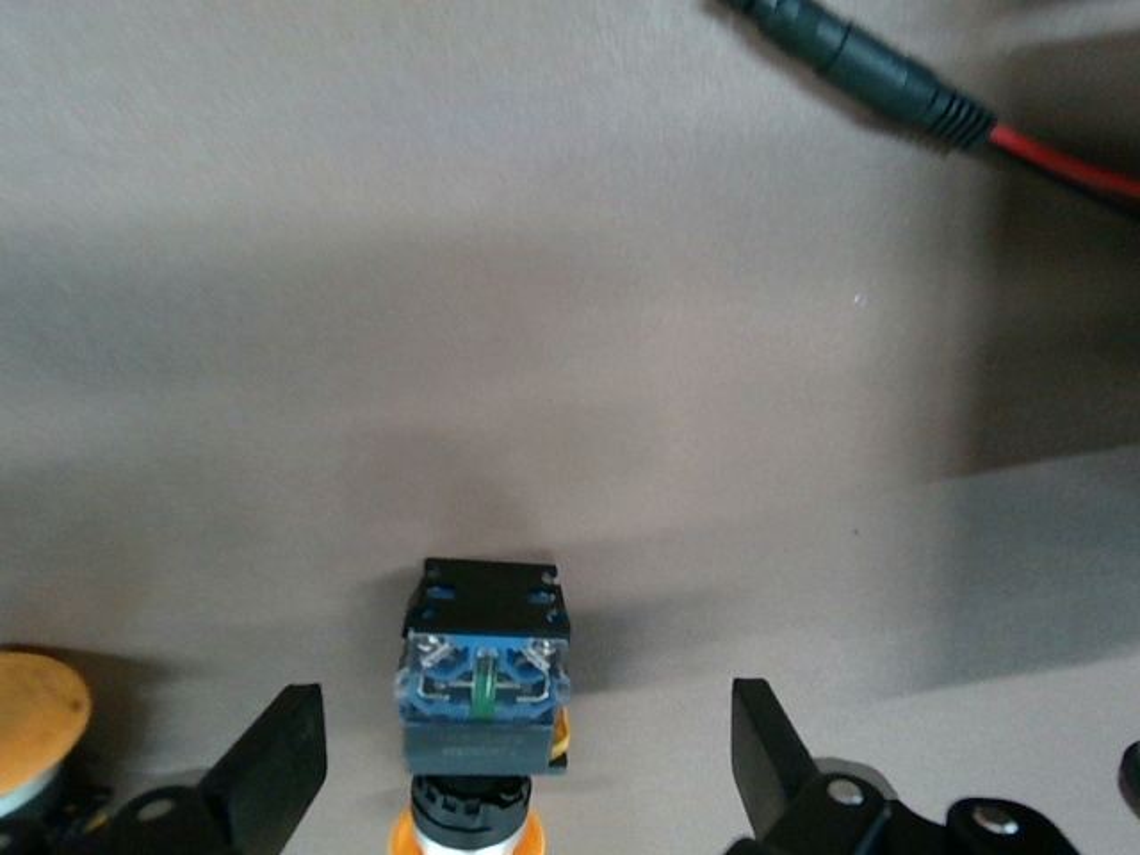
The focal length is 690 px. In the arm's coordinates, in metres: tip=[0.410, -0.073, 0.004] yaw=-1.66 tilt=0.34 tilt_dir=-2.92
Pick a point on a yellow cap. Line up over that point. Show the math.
Yellow cap: pixel (45, 699)
Where the gripper would land: (532, 696)
Error right in the image ≈ -0.105 m
Error up in the image ≈ 0.012 m
Image right, in the arm's axes = (cos(yaw), sin(yaw)) = (cos(-1.66), sin(-1.66)) = (-0.089, -0.996)
Image up, in the arm's axes = (-sin(yaw), cos(yaw)) = (0.996, -0.089)
Move = error right · image right + error up · image up = -0.105 · (-0.089, -0.996) + 0.012 · (0.996, -0.089) = (0.021, 0.104) m
Goal = tip + move = (0.410, -0.073) + (0.021, 0.104) = (0.431, 0.031) m
Length of the move = √(0.021² + 0.104²) = 0.106 m
Lined up before the move (within 0.02 m)? 0.106 ≥ 0.02, so no
